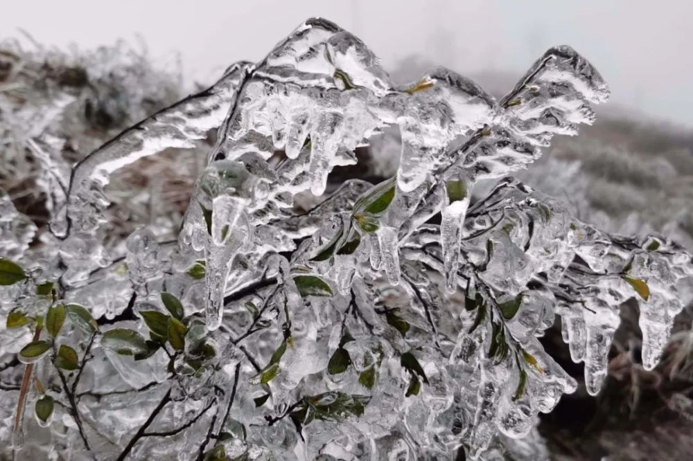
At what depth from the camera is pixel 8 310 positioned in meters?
0.43

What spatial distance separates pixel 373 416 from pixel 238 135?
208mm

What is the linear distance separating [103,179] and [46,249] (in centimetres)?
38

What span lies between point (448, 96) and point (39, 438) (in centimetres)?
52

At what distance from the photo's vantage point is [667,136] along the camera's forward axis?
6.12 ft

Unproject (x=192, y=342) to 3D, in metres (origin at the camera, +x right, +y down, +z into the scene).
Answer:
(-0.10, 0.08, 0.36)

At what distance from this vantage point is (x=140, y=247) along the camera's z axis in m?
0.43

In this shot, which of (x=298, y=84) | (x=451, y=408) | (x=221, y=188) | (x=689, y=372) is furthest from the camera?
(x=689, y=372)

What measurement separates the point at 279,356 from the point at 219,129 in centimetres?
16

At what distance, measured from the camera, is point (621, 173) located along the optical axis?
165 centimetres

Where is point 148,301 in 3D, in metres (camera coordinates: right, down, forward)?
(-0.17, 0.06, 0.45)

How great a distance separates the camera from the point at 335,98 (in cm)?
30

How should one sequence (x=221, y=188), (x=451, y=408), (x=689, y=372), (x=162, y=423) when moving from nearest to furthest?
(x=221, y=188) < (x=451, y=408) < (x=162, y=423) < (x=689, y=372)

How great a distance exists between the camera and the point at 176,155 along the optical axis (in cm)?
124

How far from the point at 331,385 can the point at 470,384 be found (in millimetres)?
104

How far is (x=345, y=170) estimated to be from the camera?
3.73ft

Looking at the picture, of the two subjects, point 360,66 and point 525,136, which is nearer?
point 360,66

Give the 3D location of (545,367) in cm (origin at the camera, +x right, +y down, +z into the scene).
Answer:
(13, 9, 35)

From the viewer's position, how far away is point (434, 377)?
38 cm

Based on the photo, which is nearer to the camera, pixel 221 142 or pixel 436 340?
pixel 221 142

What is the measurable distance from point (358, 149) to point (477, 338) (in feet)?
2.80

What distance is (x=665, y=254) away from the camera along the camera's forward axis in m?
0.44

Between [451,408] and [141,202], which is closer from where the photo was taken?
[451,408]
